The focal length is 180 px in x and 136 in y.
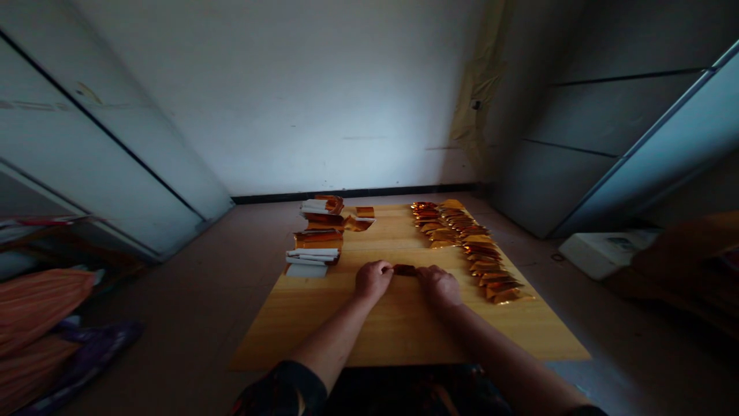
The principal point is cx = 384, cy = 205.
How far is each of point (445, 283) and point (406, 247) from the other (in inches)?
7.32

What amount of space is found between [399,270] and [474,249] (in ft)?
0.778

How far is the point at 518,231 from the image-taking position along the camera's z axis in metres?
1.308

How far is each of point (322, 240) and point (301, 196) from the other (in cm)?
158.4

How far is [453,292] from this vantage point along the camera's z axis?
35.7cm

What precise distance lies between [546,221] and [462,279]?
1101 millimetres

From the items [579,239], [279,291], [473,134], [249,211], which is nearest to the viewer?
[279,291]

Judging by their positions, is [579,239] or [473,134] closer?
[579,239]

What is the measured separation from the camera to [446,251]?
1.690 ft

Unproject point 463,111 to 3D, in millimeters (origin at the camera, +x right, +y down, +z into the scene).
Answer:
(583, -913, 1334)

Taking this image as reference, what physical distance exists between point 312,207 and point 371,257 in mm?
305

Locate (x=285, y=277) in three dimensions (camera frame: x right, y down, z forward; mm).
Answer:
(-252, 244, 465)

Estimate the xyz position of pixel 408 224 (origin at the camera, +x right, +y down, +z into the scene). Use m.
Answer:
(0.088, 0.088, 0.635)

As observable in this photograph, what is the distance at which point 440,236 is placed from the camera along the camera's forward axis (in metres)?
0.558

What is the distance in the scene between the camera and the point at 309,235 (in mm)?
548

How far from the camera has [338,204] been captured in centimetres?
70.4

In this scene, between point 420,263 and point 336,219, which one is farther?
point 336,219

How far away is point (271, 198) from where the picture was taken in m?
1.914

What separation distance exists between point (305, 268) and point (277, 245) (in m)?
1.656

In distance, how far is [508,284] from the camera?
41.5 centimetres

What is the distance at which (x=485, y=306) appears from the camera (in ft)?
1.224

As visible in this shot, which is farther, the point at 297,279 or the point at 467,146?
the point at 467,146

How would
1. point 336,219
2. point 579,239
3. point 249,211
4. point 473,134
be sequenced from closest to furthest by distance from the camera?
point 336,219 < point 579,239 < point 473,134 < point 249,211
